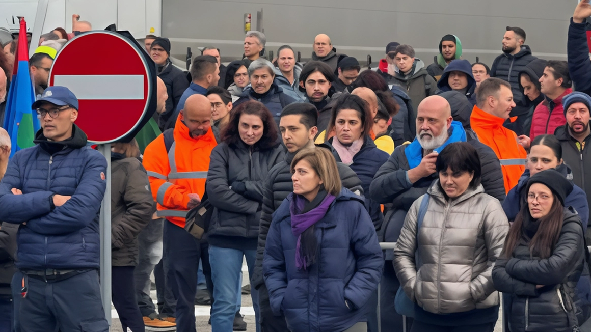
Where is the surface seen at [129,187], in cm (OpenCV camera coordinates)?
(-133, 17, 1793)

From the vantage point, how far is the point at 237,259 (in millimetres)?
16457

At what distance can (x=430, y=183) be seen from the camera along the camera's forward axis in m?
14.7

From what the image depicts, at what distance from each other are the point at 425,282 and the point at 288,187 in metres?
1.19

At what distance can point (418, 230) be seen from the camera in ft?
44.9

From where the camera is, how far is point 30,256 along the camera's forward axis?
1306 cm

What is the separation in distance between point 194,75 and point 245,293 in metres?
2.38

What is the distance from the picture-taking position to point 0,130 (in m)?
14.4

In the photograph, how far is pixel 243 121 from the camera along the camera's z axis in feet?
52.7

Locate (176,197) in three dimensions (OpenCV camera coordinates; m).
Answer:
(-0.98, 0.26, 18.20)

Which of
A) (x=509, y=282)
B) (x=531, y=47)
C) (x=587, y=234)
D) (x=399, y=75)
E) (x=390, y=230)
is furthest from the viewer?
(x=531, y=47)

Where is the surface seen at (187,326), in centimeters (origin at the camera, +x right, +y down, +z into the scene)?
(-86, 127, 1765)

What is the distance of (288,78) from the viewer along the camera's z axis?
26.0 m

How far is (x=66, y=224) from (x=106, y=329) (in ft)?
2.58

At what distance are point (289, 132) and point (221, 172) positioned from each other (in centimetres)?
220

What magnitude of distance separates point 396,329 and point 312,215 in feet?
8.31

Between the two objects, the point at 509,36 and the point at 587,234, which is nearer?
the point at 587,234

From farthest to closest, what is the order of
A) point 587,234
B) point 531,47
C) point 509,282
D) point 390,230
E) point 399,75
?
1. point 531,47
2. point 399,75
3. point 587,234
4. point 390,230
5. point 509,282

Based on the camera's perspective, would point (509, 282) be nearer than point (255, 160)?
Yes

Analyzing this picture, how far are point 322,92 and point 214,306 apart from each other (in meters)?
4.49

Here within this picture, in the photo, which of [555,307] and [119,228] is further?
[119,228]

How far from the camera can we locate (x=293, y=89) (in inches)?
953

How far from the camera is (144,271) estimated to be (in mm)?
21143
